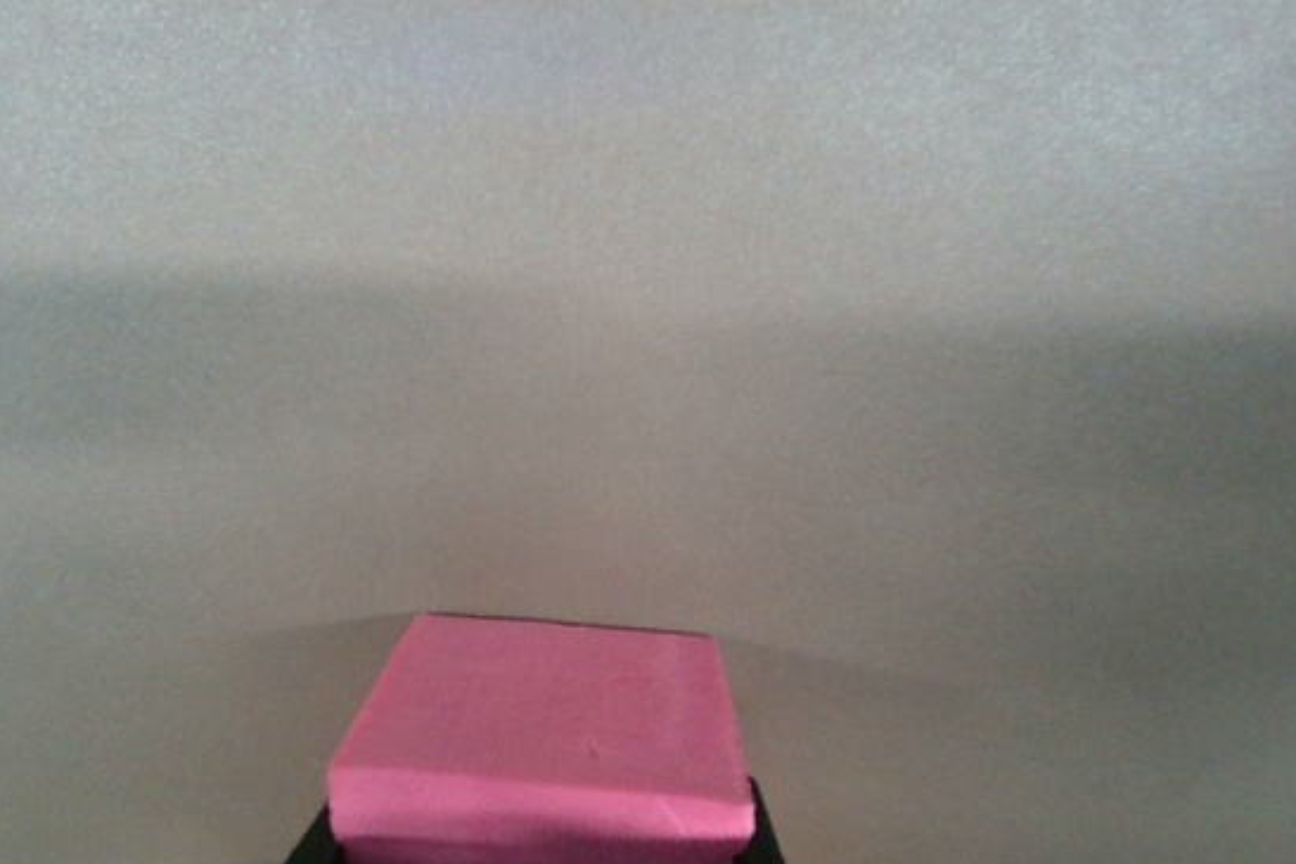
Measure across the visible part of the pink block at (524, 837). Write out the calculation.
Actual size: about 5.9 cm
Opposite edges: (339, 837), (747, 837)
Size in the image = 747 - 339 = 408 px
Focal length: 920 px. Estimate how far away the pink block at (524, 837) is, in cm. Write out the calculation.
Depth = focal length * actual size / size in the image = 920 * 5.9 / 408 = 13.3 cm
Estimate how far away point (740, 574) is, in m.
0.18
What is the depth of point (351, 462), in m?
0.17
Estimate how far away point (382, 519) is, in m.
0.18
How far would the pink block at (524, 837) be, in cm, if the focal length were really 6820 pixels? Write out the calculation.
Depth = focal length * actual size / size in the image = 6820 * 5.9 / 408 = 98.6 cm
